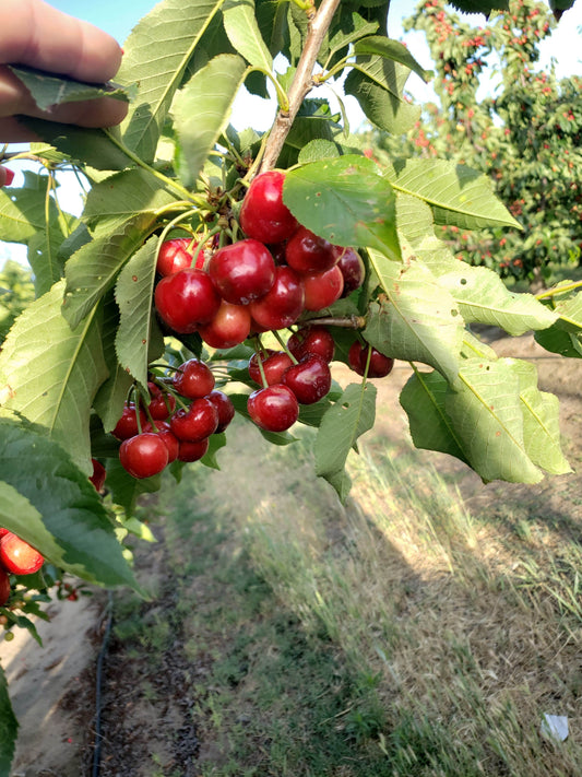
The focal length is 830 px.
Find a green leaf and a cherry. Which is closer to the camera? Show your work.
Green leaf: at (137, 310), depth ~ 32.1 cm
Cherry: at (266, 210), depth ~ 28.9 cm
Comparison: 28.9 < 32.1
Closer: cherry
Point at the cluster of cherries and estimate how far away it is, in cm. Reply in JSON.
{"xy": [238, 315], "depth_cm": 31.8}
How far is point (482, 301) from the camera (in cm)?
35.4
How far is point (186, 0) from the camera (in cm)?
31.6
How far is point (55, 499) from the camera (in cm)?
25.8
